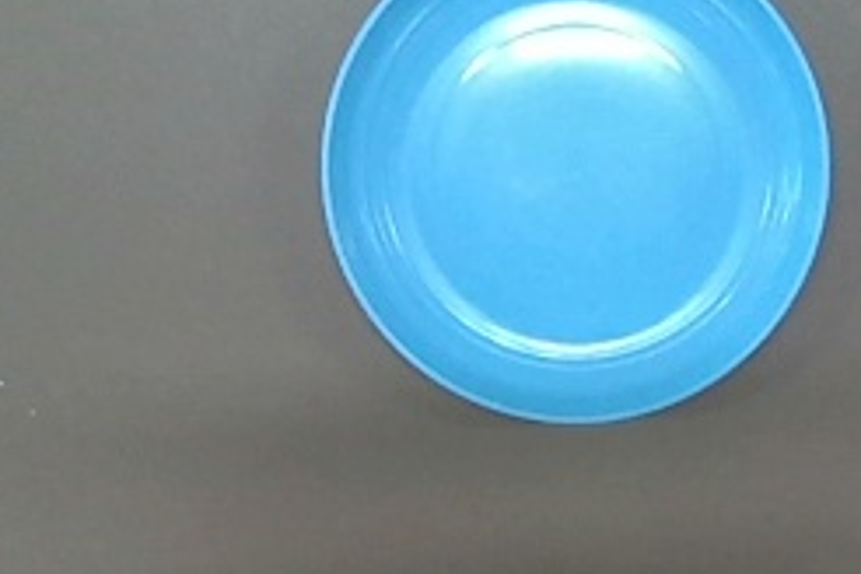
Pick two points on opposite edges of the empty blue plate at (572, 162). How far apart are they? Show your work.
True span ≈ 19.8 cm
Opposite edges: (320, 169), (831, 169)
Span in pixels = 831 − 320 = 511 px
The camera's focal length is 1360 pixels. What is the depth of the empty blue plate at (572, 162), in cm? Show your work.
Depth = focal length × true span ÷ span in pixels = 1360 × 19.8 ÷ 511 = 52.7 cm
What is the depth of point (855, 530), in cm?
58.2
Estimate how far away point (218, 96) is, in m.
0.541
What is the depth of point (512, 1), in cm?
52.8
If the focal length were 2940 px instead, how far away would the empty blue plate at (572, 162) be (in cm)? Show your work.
Depth = focal length × true span ÷ span in pixels = 2940 × 19.8 ÷ 511 = 113.9 cm
